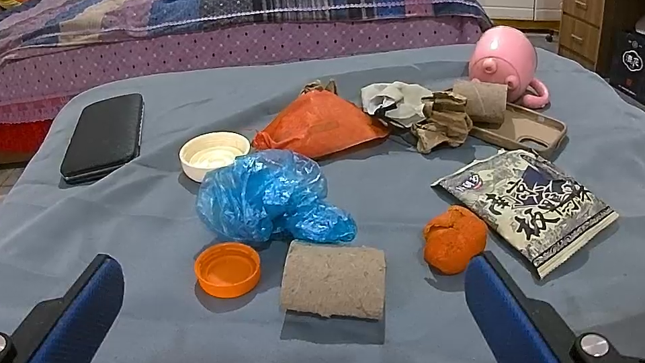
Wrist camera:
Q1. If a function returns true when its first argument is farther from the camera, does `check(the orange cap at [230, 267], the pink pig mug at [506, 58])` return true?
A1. no

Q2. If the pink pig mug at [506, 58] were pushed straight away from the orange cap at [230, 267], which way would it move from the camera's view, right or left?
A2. right

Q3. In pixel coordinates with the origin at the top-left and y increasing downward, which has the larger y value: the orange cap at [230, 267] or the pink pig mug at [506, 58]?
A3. the orange cap

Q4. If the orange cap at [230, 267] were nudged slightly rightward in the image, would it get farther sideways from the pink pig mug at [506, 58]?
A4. no

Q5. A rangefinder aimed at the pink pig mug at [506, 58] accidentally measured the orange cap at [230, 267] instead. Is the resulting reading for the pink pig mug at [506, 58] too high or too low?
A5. too low

